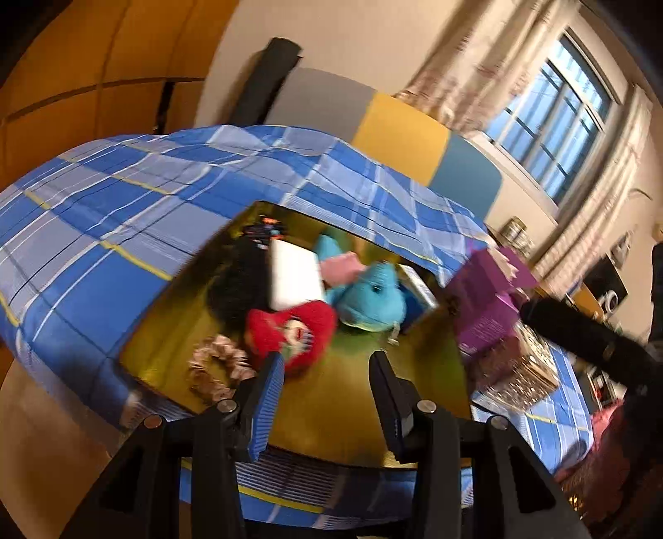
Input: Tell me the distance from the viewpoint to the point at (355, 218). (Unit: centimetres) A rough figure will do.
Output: 51
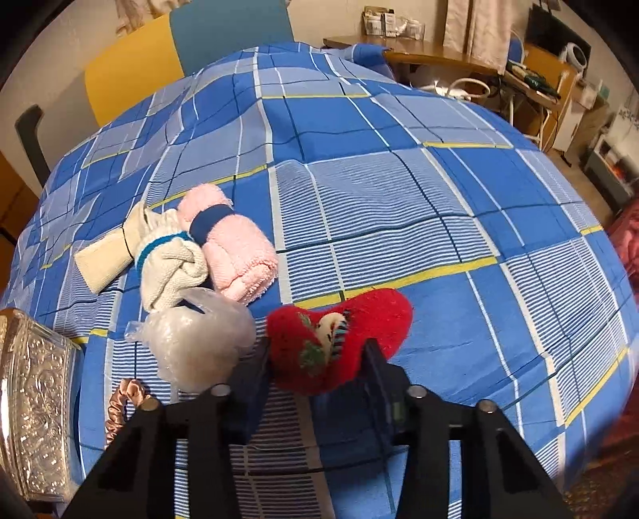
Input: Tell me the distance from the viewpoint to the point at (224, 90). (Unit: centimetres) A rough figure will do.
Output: 31
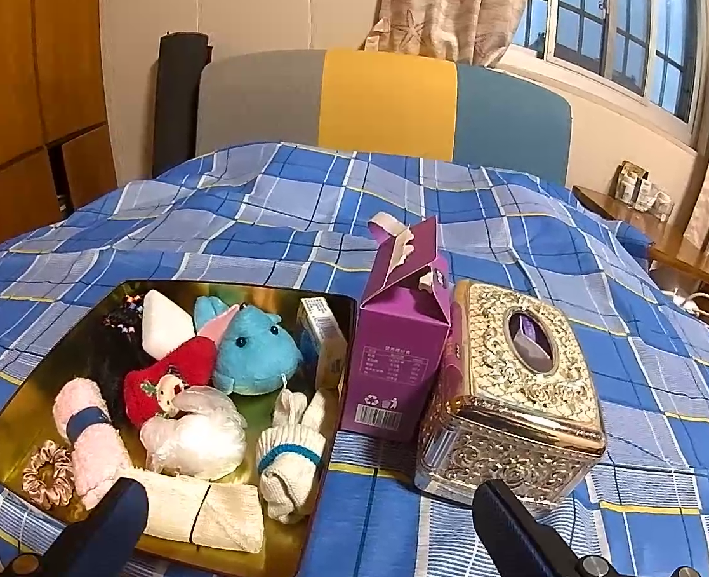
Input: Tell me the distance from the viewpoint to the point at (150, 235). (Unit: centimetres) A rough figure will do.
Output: 62
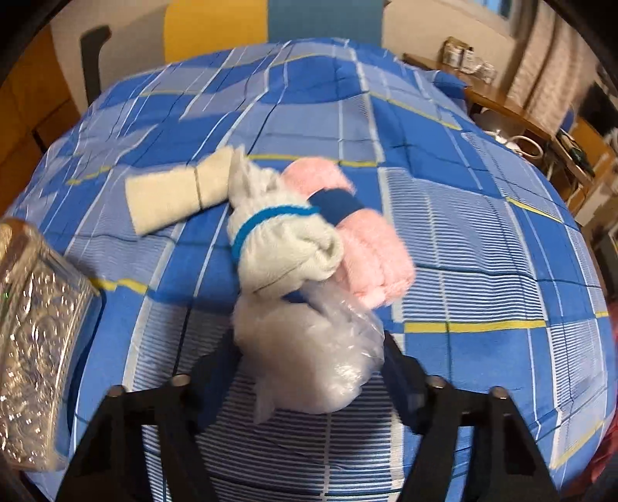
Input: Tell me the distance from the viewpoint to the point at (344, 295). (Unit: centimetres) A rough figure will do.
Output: 10
